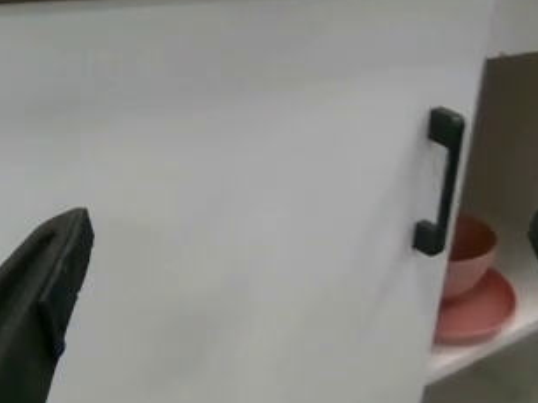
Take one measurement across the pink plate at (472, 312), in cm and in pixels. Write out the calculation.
Physical size: about 5.3 cm
Endpoints: (461, 296), (489, 336)
Size in pixels = sqrt((489 - 461)^2 + (336 - 296)^2) = 49 px
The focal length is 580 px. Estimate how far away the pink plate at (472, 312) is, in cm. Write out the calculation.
Depth = focal length * physical size / size in pixels = 580 * 5.3 / 49 = 62.7 cm
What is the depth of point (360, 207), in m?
0.358
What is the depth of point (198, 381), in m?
0.346
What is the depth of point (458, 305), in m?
0.608
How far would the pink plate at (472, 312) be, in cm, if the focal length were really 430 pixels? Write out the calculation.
Depth = focal length * physical size / size in pixels = 430 * 5.3 / 49 = 46.5 cm
